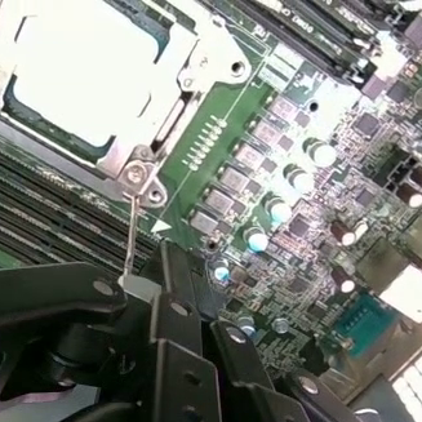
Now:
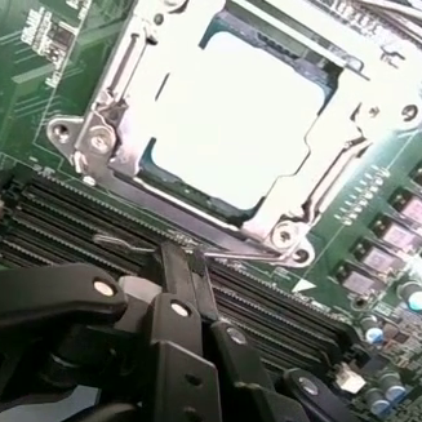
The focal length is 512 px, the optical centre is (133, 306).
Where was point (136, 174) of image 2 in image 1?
[2, 109]
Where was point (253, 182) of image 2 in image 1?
[105, 121]
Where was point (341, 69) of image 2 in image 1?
[172, 23]
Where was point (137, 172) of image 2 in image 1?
[2, 106]
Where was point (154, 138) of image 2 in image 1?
[15, 75]
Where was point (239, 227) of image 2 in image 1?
[96, 164]
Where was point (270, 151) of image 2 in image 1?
[117, 94]
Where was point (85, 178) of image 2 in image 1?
out of view
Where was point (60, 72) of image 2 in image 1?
out of view
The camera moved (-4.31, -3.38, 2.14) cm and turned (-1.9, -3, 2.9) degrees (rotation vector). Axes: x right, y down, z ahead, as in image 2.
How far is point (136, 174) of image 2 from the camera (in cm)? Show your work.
Match in image 1: (2, 109)
Lens distortion: small
With the camera's turn undone = (2, 109) rotated by (1.9, 3, -2.9) degrees = (19, 98)
Disparity in x = 19 - 136 = -117 px
Pixels from centre = 19 - 133 = -114 px
Depth = (focal length × move right - pixels from centre × move ahead) / disparity = (512 × (-4.31) - (-114) × 2.14) / (-117) = (-2206.72 - (-243.96)) / (-117) = -1962.76 / (-117) = 16.8 cm
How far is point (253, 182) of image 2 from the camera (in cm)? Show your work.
Match in image 1: (105, 121)
Lens distortion: small
With the camera's turn undone = (105, 121) rotated by (1.9, 3, -2.9) degrees = (122, 103)
Disparity in x = 122 - 253 = -131 px
Pixels from centre = 122 - 133 = -11 px
Depth = (focal length × move right - pixels from centre × move ahead) / disparity = (512 × (-4.31) - (-11) × 2.14) / (-131) = (-2206.72 - (-23.54)) / (-131) = -2183.18 / (-131) = 16.7 cm
